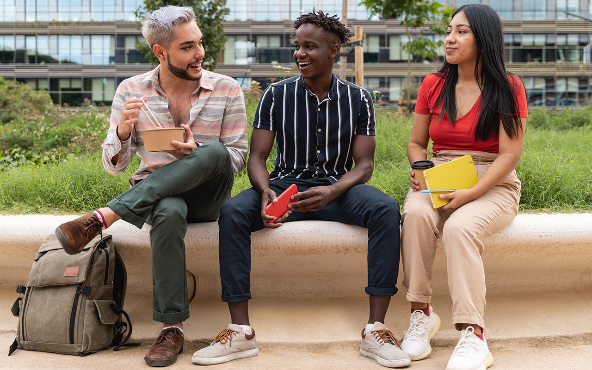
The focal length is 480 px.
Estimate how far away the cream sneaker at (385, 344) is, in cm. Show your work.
Opposite edges: (361, 334), (410, 359)
Real span across the view: about 25.0 cm
Span in the image = sqrt((410 - 361)^2 + (359 - 334)^2) = 55 px
Distance from the camera = focal length * real span / span in the image = 480 * 25.0 / 55 = 218.2 cm
